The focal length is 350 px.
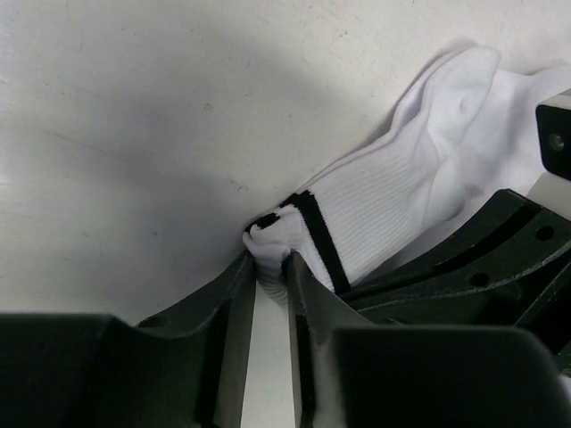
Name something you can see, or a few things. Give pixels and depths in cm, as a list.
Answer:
- white sock (393, 201): 17.8 cm

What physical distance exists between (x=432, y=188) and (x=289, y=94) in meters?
0.108

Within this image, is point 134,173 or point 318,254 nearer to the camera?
point 134,173

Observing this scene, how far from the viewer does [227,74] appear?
0.117m

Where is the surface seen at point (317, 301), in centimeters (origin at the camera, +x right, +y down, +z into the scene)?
(0.8, 2.2, 9.0)

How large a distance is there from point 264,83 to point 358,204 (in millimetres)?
74

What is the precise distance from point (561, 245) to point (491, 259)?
2.7 centimetres

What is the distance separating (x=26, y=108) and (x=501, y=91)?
0.229 m

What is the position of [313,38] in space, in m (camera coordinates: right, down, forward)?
(0.011, -0.066, 0.129)

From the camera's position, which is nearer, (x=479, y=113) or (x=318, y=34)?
(x=318, y=34)

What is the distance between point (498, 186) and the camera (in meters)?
0.236

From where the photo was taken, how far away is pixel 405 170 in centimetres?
17.4

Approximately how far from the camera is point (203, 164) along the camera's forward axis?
0.411 ft

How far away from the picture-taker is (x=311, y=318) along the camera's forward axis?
0.252 feet

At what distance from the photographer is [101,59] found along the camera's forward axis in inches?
3.82

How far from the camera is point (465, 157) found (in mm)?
207

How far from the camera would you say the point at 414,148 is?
0.567ft

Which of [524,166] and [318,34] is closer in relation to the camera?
[318,34]
